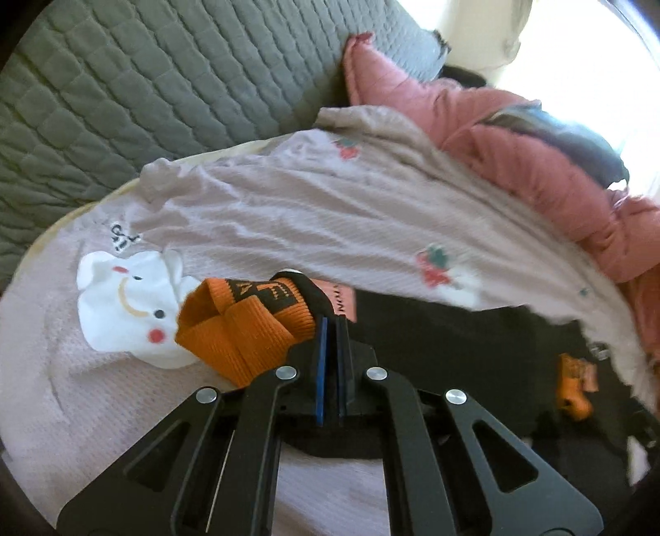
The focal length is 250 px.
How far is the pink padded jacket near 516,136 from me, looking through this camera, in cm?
about 38.9 centimeters

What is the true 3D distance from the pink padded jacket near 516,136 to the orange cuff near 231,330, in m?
about 0.612 meters

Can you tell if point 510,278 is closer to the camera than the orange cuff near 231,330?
no

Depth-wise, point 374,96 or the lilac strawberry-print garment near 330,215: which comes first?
the lilac strawberry-print garment near 330,215

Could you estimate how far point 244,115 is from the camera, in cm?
about 36.9 centimeters

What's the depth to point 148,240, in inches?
about 7.4 inches

